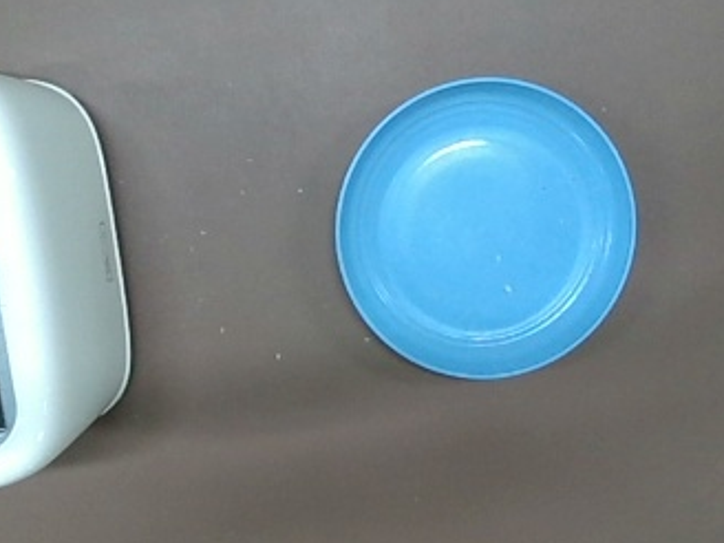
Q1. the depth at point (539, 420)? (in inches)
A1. about 24 inches

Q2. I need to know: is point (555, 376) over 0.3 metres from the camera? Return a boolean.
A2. true

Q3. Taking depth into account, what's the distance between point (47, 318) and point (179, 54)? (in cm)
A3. about 22 centimetres

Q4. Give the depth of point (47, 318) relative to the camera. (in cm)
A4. about 43 centimetres

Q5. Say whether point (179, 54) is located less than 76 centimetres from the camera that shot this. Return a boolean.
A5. true

